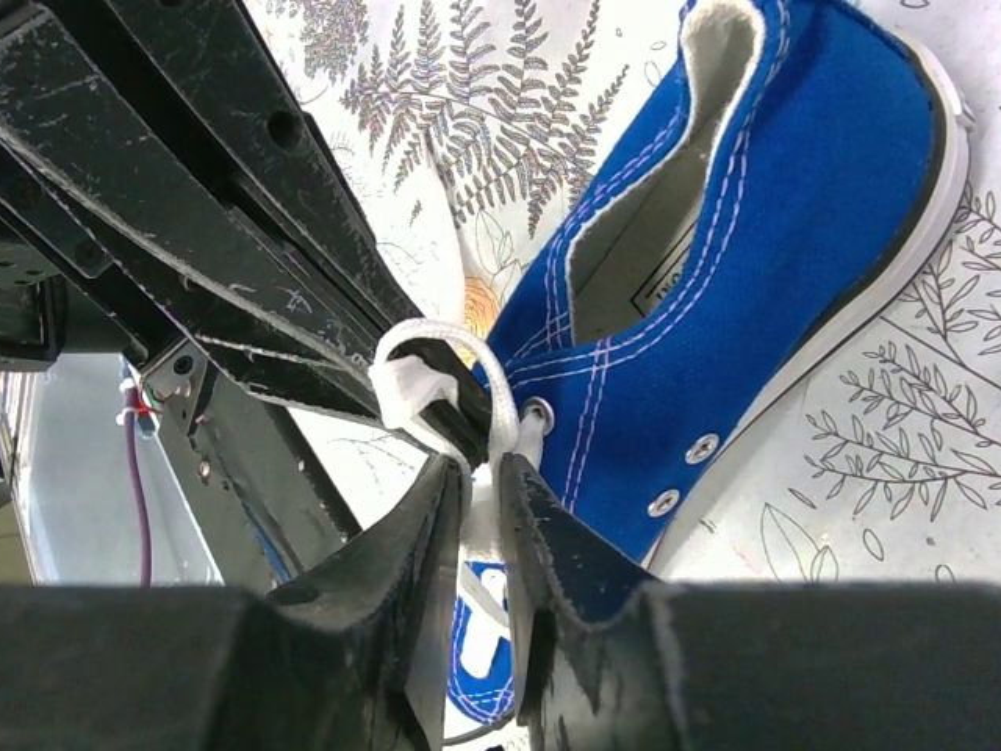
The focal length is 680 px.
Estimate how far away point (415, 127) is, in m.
0.276
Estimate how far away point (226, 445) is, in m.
0.408
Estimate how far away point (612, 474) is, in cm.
15.1
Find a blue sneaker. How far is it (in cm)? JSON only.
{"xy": [751, 230], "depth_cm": 11.6}
